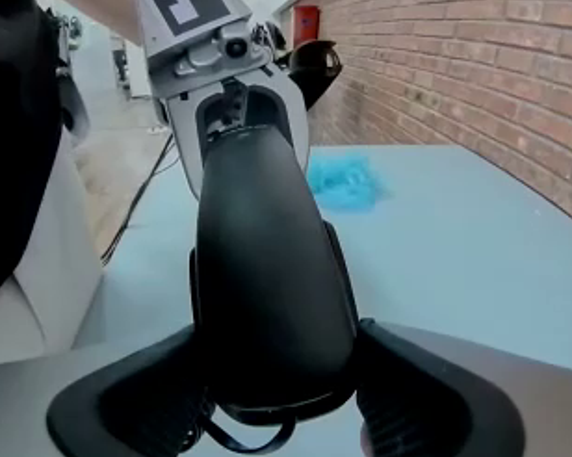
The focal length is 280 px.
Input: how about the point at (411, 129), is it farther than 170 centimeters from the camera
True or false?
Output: false
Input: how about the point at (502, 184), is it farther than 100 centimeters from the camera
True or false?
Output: false
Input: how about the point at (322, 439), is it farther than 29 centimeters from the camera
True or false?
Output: false
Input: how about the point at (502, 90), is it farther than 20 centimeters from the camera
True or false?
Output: true
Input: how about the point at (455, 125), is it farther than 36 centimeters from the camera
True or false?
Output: true
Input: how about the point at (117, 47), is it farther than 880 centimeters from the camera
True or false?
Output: false
